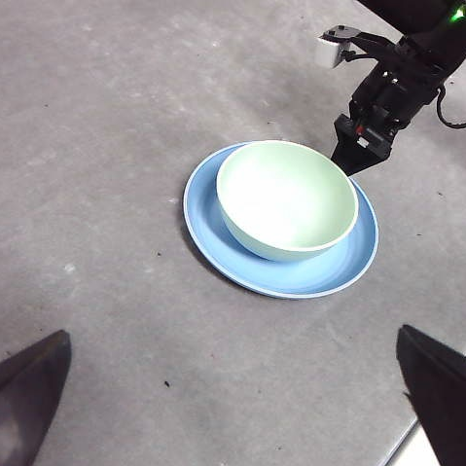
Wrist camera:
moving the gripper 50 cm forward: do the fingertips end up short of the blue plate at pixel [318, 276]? No
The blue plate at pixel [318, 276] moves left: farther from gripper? No
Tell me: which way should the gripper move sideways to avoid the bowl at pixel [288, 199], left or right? Left
